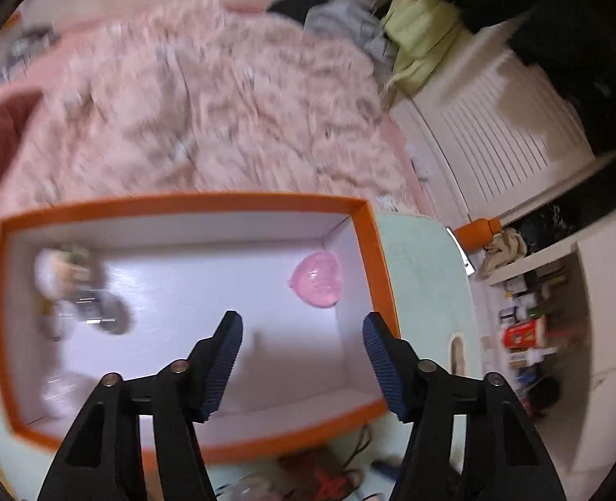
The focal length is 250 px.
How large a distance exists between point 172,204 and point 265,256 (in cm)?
8.8

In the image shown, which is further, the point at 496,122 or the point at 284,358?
the point at 496,122

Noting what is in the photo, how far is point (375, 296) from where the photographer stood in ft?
0.49

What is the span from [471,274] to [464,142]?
40.8cm

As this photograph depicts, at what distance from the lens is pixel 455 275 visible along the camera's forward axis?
0.900 feet

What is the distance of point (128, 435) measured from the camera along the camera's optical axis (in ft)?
0.14

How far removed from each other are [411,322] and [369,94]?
2.575 feet

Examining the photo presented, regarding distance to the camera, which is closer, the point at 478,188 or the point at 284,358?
the point at 284,358

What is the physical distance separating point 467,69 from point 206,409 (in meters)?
0.96

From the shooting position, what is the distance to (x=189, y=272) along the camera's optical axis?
164 millimetres

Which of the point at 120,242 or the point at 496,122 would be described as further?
the point at 496,122

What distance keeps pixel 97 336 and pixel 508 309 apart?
0.87 meters

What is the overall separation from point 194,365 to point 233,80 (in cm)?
62.4

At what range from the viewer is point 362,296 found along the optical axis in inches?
6.36

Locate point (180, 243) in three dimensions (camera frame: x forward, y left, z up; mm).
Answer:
(165, 92, 5)

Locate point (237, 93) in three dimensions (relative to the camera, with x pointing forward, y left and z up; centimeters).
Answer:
(49.3, 16.4, 37.4)

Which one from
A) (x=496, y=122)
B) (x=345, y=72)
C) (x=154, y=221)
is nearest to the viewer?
(x=154, y=221)

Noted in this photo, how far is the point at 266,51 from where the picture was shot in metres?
0.57

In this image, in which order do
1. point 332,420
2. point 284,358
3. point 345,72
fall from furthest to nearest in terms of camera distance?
1. point 345,72
2. point 284,358
3. point 332,420

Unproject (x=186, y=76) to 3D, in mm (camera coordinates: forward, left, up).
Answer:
(389, 254, 371)

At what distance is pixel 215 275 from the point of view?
171 millimetres

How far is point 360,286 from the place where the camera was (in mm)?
163

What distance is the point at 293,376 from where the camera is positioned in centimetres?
16.7
